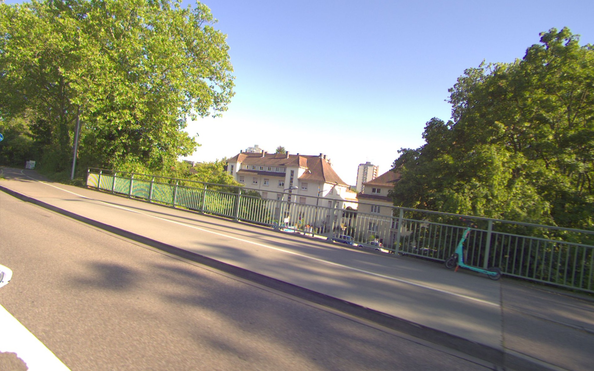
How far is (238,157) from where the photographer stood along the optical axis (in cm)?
7375

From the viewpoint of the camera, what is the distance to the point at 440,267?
756cm

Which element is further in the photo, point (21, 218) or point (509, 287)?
point (21, 218)

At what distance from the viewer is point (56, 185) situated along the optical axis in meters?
20.2

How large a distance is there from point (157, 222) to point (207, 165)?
42.3 ft

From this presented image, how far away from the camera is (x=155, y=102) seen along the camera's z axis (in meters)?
19.0

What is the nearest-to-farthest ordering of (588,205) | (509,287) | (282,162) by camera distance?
(509,287), (588,205), (282,162)

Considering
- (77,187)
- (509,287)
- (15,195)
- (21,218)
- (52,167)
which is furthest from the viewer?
(52,167)

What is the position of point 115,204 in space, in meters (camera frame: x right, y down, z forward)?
(-7.94, 0.44, 13.29)

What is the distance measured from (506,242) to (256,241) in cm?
610

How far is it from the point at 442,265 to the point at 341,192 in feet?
195

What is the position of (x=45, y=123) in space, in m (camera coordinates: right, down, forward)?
(-31.61, -8.44, 38.12)

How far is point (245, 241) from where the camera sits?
8.02 m

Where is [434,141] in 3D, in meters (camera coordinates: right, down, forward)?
(7.56, -2.82, 17.00)

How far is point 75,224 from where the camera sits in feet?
27.8

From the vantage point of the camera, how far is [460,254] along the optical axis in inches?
285

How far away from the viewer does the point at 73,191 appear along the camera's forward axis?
672 inches

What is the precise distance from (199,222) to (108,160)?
44.9ft

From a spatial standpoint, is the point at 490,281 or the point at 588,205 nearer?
the point at 490,281

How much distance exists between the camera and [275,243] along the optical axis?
8337 mm

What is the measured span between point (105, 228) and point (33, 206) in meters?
5.58

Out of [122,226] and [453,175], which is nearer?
[122,226]

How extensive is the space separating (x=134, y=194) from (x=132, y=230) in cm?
992
